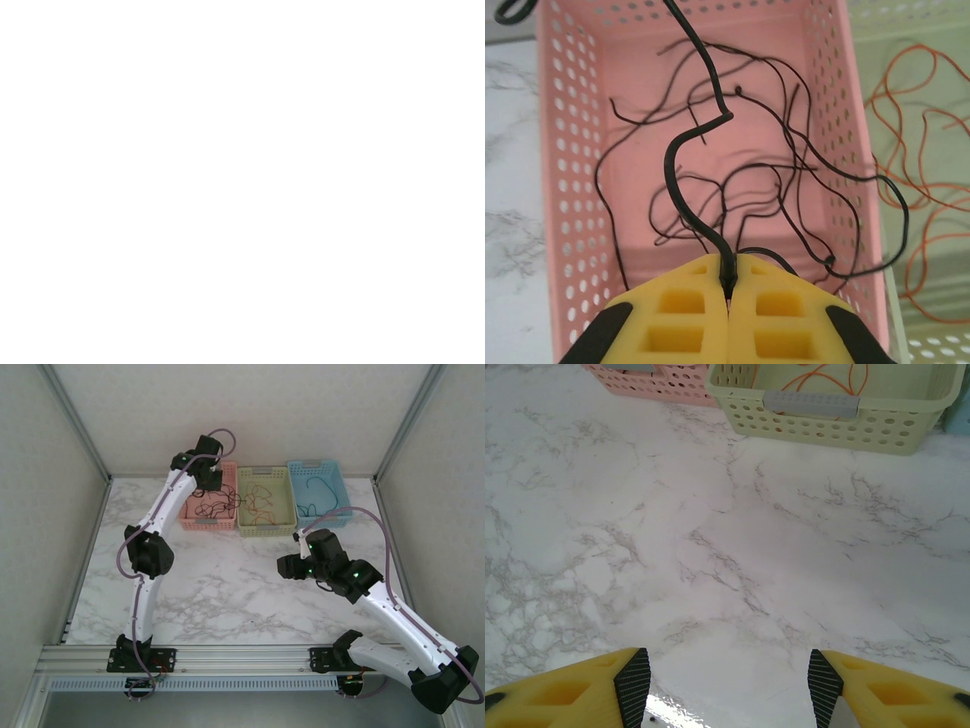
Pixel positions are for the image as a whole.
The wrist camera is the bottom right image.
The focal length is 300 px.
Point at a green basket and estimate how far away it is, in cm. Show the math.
Location: (826, 424)
Endpoints: (722, 409), (945, 409)
Span in the image = 945 - 722 = 223 px
Actual span ≈ 19.6 cm
Distance = focal length · actual span / span in the image = 300 · 19.6 / 223 = 26.4 cm
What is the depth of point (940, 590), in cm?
25.4
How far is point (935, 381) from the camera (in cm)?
28.7
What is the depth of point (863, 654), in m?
0.257
